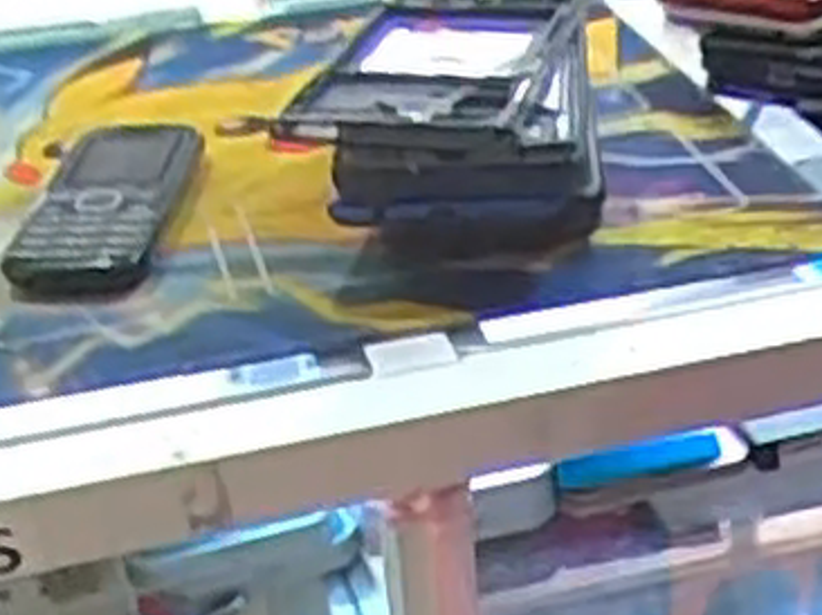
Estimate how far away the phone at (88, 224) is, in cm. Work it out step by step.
Edge pixels: (158, 125), (49, 302)
Real size across the line of sight ≈ 7.2 cm
Size in pixels = √((158 - 49)² + (302 - 125)²) = 208 px
Focal length ≈ 1590 px
Depth = focal length × real size / size in pixels = 1590 × 7.2 / 208 = 55.0 cm
